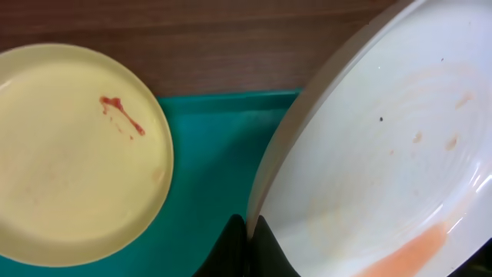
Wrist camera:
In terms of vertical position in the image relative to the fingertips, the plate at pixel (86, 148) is further up.
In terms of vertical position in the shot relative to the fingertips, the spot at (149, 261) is further down.
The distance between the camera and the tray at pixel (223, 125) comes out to 9.9 inches.
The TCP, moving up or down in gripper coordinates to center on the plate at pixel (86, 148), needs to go 1.5 inches down.
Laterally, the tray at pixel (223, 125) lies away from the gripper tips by 0.9 inches to the left.
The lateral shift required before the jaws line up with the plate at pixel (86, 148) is 5.9 inches to the left.
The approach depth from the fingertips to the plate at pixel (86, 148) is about 5.2 inches.
